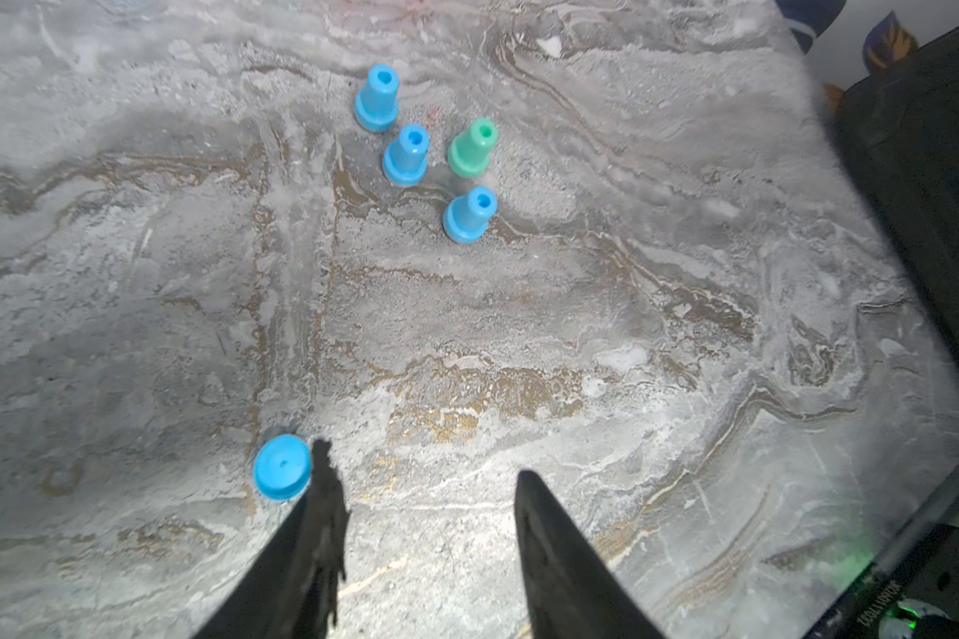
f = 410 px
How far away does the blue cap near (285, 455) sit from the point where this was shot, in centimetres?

18.7

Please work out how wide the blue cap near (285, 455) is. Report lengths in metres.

0.025

